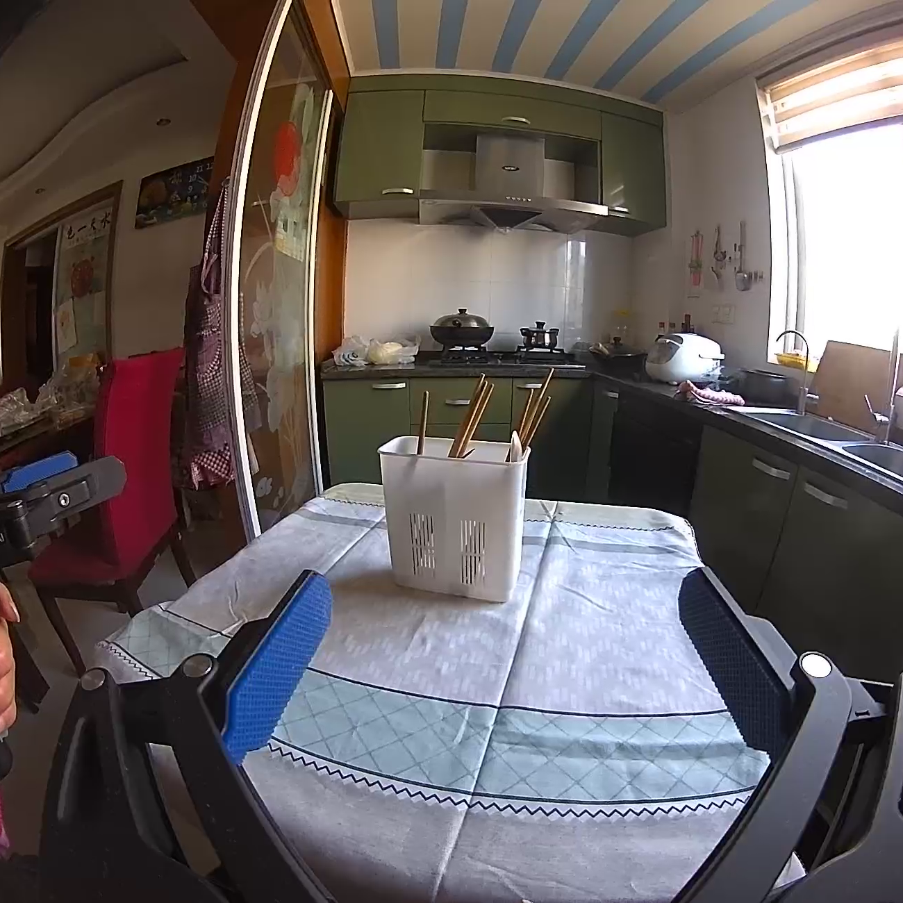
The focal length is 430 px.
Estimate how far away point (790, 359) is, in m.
1.35
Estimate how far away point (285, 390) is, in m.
1.35
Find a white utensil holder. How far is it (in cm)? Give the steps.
Pixel: (454, 512)
Opposite edges: (386, 513), (522, 523)
Apparent size = √((522 - 386)² + (523 - 513)²) = 136 px
True size ≈ 13.6 cm
Depth = focal length × true size / apparent size = 430 × 13.6 / 136 = 43.0 cm
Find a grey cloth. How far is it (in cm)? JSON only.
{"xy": [547, 744], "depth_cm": 25.7}
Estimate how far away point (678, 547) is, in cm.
53.7
